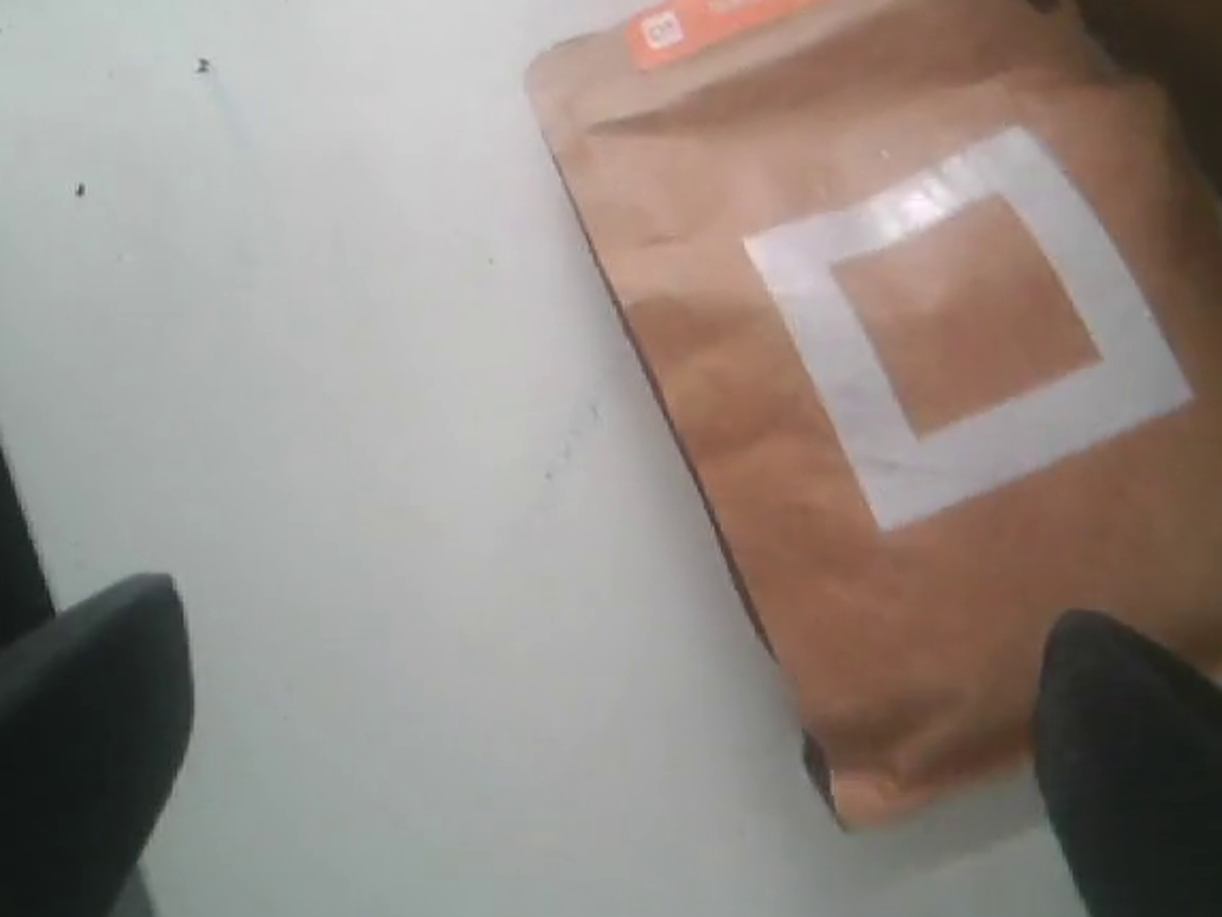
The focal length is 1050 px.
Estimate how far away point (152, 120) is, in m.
0.260
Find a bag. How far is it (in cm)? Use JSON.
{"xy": [977, 384], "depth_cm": 20.6}
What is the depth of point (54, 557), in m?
0.252
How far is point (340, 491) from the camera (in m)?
0.255
